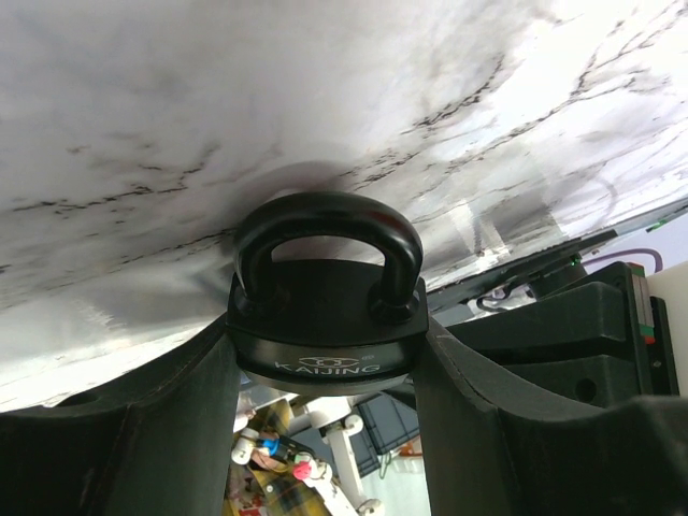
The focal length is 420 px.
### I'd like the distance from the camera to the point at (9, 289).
7.6 centimetres or so.

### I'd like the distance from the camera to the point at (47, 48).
4.0 centimetres or so.

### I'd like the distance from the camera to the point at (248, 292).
10.5 centimetres or so.

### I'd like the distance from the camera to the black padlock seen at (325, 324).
11.1 centimetres or so.

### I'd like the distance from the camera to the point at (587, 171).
17.7 centimetres or so.

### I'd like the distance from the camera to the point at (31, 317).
9.0 centimetres or so.

